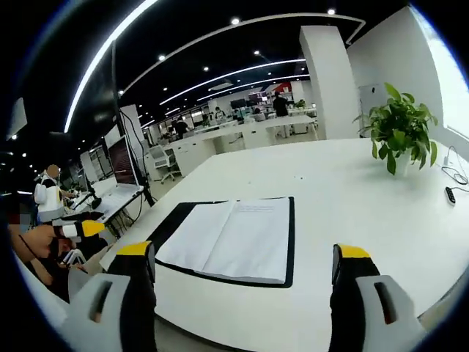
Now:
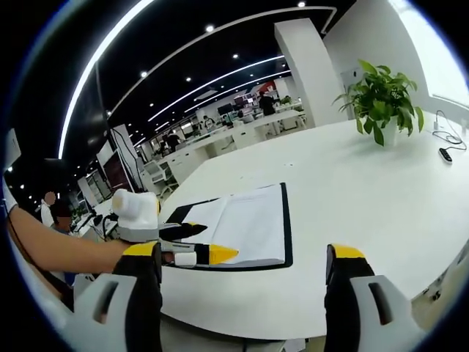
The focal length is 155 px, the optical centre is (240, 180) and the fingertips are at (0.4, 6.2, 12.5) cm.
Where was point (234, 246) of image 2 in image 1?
[236, 259]
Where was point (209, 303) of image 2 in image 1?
[206, 312]
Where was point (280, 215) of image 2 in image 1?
[285, 232]
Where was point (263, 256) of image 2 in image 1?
[265, 274]
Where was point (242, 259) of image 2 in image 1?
[244, 274]
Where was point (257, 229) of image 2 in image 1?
[262, 245]
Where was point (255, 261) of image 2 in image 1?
[256, 278]
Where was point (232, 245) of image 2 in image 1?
[235, 257]
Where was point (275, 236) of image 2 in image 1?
[279, 255]
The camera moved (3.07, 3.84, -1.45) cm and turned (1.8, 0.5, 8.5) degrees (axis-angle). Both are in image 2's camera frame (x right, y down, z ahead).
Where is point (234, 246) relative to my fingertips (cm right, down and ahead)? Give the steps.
Same point in image 1: (236, 259)
Lens distortion: too large to triangulate
Depth by eye ≈ 33.1 cm
Right of the camera ≈ -1.5 cm
Down from the camera ≈ 15.2 cm
Offset = (right, down, depth) − fingertips = (-1.5, 15.2, 33.1) − (0.4, 6.2, 12.5) = (-1.9, 9.0, 20.6) cm
Is that point where the fingertips would close? no
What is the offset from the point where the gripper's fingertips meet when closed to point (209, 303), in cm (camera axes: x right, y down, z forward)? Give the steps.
Same point in image 1: (206, 312)
Lens distortion: too large to triangulate
Depth by eye ≈ 22.2 cm
Right of the camera ≈ -6.0 cm
Down from the camera ≈ 23.4 cm
Offset = (right, down, depth) − fingertips = (-6.0, 23.4, 22.2) − (0.4, 6.2, 12.5) = (-6.4, 17.2, 9.7) cm
Is that point where the fingertips would close? no
